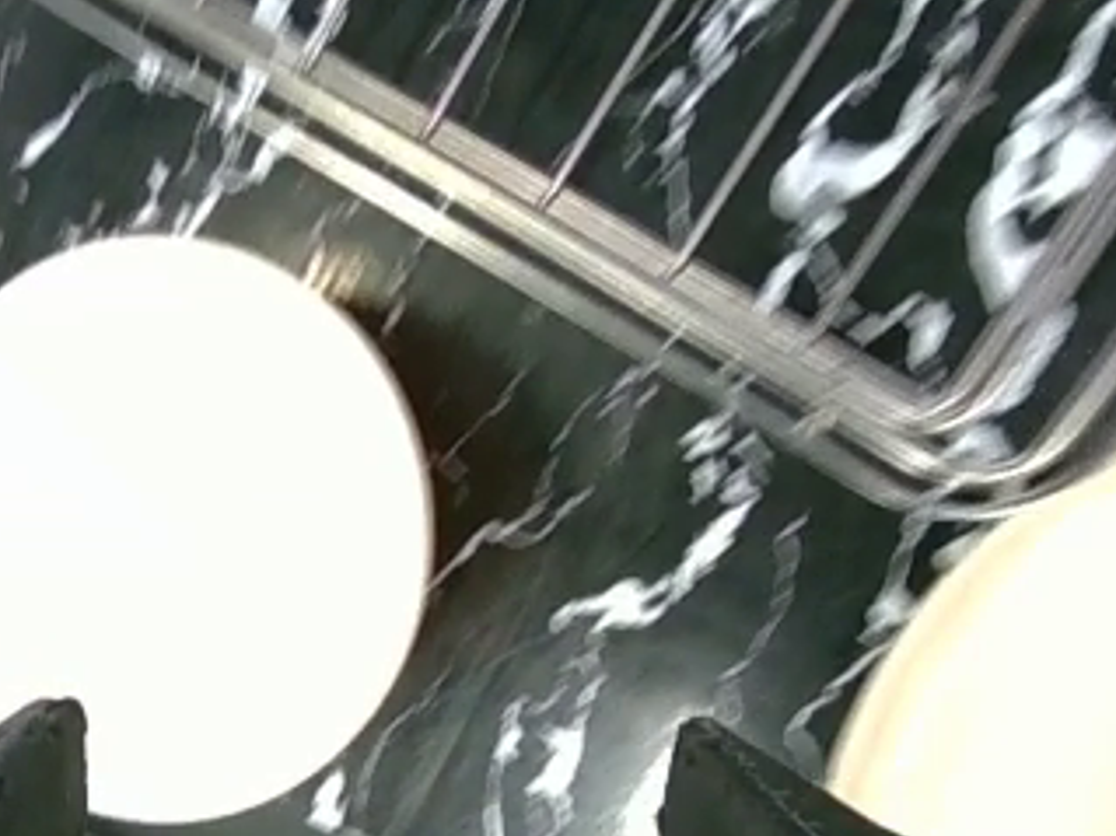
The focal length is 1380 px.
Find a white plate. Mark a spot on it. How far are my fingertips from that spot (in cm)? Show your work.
Where the fingertips would meet: at (361, 742), depth ≈ 14.9 cm
White plate: at (166, 512), depth ≈ 29.4 cm
Forward = object depth - fingertip depth = 29.4 - 14.9 = 14.5 cm
Right of the fingertips ≈ -4.3 cm
Down from the fingertips ≈ -3.0 cm
Straight-line distance = sqrt(forward^2 + right^2 + down^2) = sqrt(14.5^2 + (-4.3)^2 + (-3.0)^2) = 15.4 cm
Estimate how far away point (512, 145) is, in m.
0.30
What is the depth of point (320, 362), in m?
0.27
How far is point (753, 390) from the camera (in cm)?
29.5
